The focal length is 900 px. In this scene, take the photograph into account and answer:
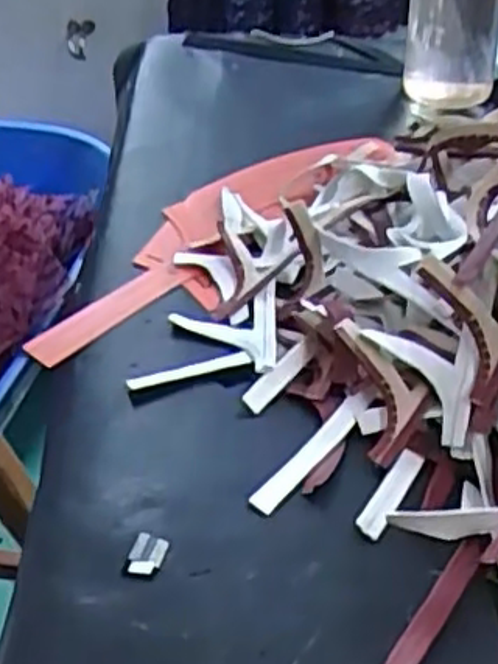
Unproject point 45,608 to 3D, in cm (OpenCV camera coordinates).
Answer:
(-7.4, 10.1, 33.4)

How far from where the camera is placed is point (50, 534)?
36.3 cm

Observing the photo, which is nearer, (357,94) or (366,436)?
(366,436)

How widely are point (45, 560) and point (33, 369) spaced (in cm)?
25.3

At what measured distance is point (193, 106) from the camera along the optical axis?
67.8 cm

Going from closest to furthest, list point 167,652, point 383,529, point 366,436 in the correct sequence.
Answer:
point 167,652, point 383,529, point 366,436

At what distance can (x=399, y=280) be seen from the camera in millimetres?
414

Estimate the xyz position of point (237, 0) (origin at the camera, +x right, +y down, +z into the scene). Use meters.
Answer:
(-0.019, -0.544, 1.470)

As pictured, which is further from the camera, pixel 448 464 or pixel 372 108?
pixel 372 108

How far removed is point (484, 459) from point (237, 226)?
22.0cm

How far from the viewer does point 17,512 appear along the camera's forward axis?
0.96m

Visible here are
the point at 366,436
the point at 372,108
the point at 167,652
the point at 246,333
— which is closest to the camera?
the point at 167,652

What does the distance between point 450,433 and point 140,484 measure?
13.2 centimetres

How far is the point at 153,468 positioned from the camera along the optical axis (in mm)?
386

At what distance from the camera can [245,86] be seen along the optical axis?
72.1 cm

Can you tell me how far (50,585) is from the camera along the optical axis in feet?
1.12

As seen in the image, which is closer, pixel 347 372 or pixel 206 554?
pixel 206 554

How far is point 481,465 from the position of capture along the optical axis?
0.37m

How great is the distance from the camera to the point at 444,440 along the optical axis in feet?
1.24

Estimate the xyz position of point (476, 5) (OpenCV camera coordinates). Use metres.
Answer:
(0.163, -0.234, 0.631)

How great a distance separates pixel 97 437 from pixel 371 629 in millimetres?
149

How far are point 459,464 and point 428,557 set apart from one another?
0.05 metres

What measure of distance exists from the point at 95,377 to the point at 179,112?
0.29m
